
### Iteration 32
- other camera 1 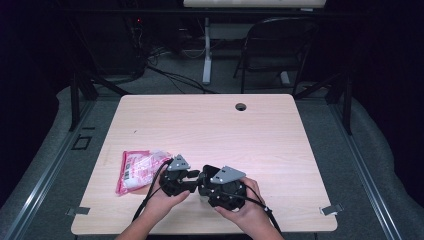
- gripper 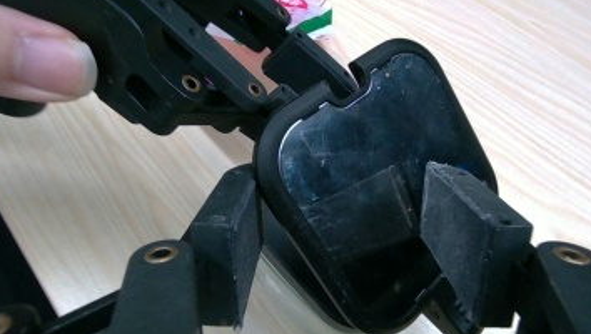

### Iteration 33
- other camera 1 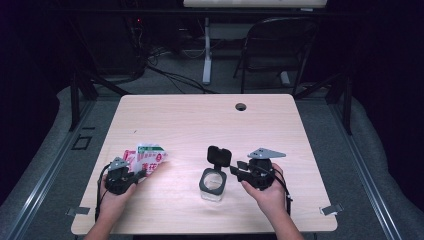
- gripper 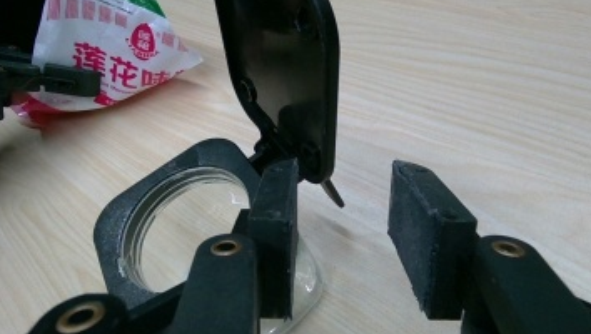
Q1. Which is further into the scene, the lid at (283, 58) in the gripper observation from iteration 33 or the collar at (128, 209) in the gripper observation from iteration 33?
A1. collar

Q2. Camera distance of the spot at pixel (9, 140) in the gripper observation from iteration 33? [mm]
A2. 370

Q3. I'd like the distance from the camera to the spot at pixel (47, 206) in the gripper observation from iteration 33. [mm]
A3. 301

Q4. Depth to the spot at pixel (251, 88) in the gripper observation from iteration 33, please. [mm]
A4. 154

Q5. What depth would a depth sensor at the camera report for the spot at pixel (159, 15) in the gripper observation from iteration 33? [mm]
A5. 305

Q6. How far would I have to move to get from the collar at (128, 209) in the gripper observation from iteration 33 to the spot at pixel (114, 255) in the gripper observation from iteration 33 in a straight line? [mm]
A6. 21

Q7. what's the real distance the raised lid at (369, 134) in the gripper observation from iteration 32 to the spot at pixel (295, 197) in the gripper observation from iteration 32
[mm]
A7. 35

